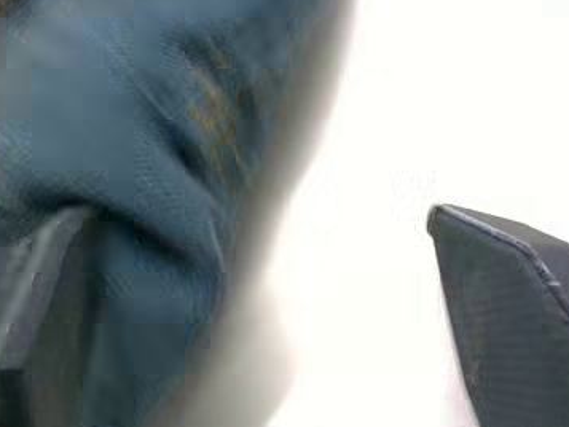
### Camera distance of the surface at x=112, y=179? Reply in plain English.
Somewhere near 0.086 m.

### Give the depth of the surface at x=153, y=220 relative to the camera. Reply in plain English.
I'd say 0.088 m.

### In the actual world, the surface at x=399, y=360 is how far from the surface at x=419, y=311? Reply in plain English.
They're about 0.009 m apart.

### What is the distance between the surface at x=21, y=344 and the surface at x=423, y=164, measured point to point? Reply in plain English.
Somewhere around 0.085 m.

### Checking: how far is the surface at x=419, y=311 from my camera right now? Reply in plain English.
Maybe 0.114 m.

### Is the surface at x=21, y=344 further away from the camera than the surface at x=423, y=164? (yes/no)
no

### In this image, is the surface at x=262, y=423 over 0.05 m away from the camera? (yes/no)
yes

